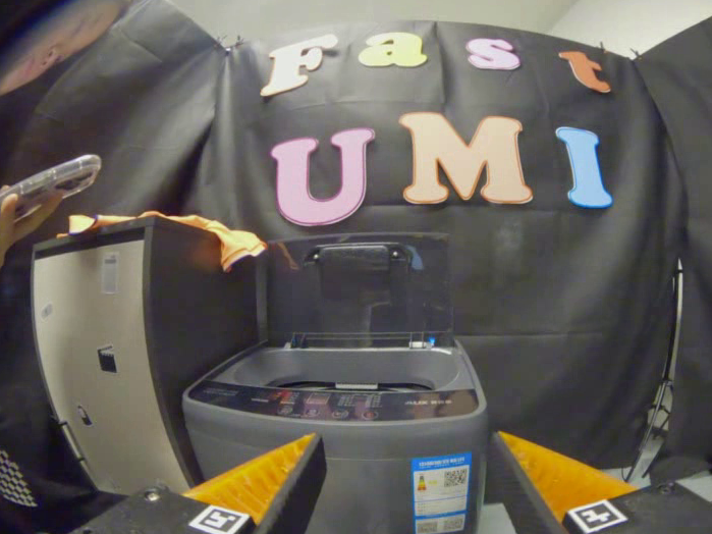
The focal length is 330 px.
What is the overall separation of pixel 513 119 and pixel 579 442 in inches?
42.81

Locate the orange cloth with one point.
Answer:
[237, 245]

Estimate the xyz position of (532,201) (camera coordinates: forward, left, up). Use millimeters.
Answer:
(744, -432, 203)

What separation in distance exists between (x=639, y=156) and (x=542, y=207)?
42.7 centimetres

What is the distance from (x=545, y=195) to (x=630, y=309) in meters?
0.433

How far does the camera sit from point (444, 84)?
0.811 metres

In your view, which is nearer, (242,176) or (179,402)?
(179,402)

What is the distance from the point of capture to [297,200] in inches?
34.87

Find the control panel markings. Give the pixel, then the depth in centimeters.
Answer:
[335, 403], 34.1 centimeters

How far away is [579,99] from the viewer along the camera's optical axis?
0.734 meters

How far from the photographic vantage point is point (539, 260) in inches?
28.92

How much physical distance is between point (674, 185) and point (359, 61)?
3.618ft

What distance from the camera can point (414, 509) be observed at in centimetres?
28.5

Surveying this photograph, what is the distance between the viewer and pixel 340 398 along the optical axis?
0.349 m

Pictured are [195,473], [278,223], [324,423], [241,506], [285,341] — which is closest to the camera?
[241,506]

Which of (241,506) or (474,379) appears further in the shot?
(474,379)

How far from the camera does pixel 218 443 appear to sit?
325 mm

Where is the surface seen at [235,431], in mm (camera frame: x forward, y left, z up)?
(317, 145, -203)

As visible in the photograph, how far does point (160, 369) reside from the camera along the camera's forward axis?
1.140 ft

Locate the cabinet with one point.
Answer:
(101, 362)
